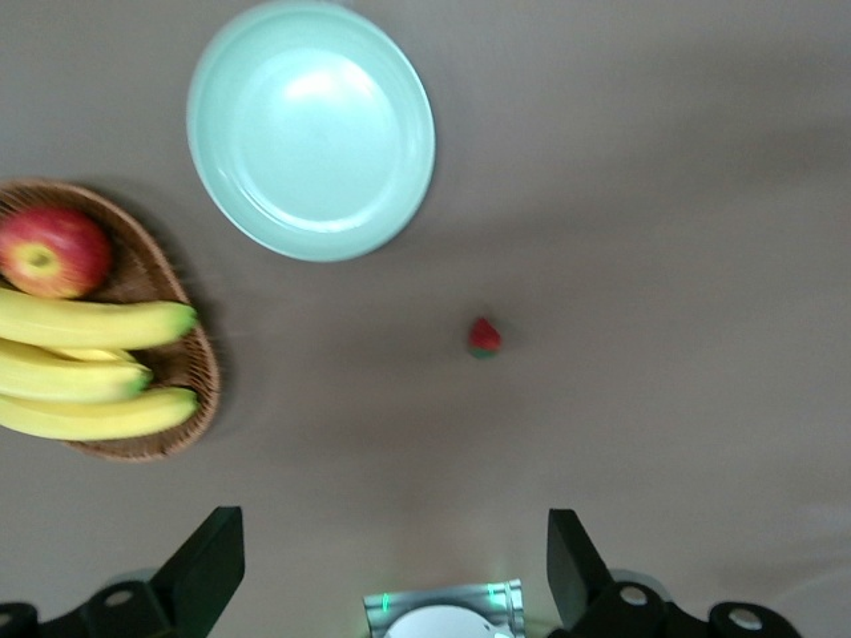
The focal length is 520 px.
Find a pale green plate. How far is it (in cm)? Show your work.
Position in the image: (311, 129)
Edge pixels: (186, 130), (434, 130)
Apparent span = 434 - 186 = 248 px
Actual span ≈ 19.8 cm
Depth = focal length · actual span / apparent span = 520 · 19.8 / 248 = 41.5 cm
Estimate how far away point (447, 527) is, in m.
0.596
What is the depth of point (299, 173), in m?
0.440
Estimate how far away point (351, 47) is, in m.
0.403
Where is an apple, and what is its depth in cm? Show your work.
Position in the image: (53, 250)
Edge pixels: (56, 206), (56, 297)
Apparent span = 297 - 206 = 91 px
Actual span ≈ 7.3 cm
Depth = focal length · actual span / apparent span = 520 · 7.3 / 91 = 41.7 cm
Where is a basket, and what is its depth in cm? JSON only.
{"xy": [209, 376], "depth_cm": 49.3}
